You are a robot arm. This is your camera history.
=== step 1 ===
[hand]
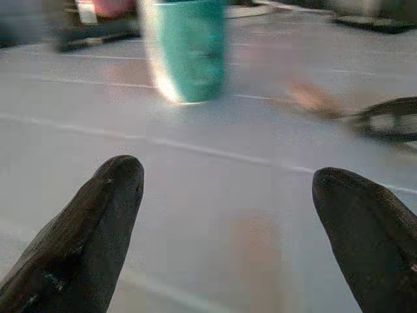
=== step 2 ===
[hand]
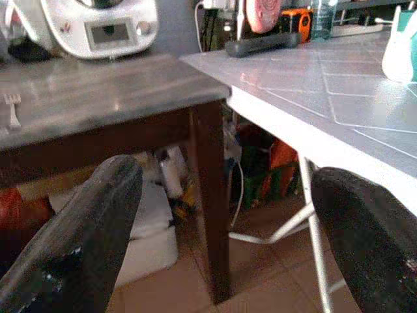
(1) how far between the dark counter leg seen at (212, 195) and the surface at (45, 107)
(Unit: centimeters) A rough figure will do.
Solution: Roughly 37 centimeters.
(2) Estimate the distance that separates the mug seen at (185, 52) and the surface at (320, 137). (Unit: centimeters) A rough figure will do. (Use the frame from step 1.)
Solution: ~13 centimeters
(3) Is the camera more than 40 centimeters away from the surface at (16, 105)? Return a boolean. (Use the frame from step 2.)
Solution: true
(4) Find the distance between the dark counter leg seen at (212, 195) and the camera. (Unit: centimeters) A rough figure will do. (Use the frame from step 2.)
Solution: The camera is 61 centimeters from the dark counter leg seen at (212, 195).
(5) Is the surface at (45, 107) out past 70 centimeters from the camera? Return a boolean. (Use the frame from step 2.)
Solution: false
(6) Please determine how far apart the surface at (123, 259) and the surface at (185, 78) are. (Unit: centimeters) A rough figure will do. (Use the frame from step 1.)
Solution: Straight line: 19 centimeters.
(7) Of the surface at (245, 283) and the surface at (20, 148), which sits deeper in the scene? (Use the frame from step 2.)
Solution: The surface at (245, 283) lies farther out.
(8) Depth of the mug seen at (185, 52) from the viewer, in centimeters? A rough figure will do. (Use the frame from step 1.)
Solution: Roughly 22 centimeters from the viewpoint.
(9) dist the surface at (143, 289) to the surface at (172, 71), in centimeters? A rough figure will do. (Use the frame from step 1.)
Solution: About 18 centimeters.
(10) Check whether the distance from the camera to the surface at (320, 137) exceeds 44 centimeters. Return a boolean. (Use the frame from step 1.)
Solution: false
